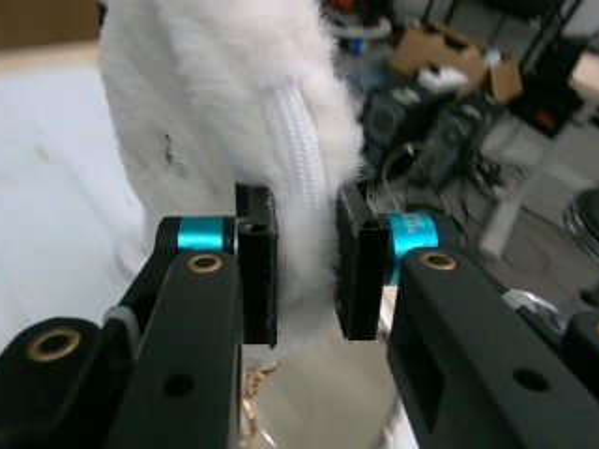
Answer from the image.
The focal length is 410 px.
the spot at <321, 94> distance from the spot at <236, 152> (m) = 0.026
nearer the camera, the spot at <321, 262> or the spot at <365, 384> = spot at <321, 262>
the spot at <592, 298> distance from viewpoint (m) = 0.943
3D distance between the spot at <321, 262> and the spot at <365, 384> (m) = 0.178
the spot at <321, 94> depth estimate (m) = 0.102
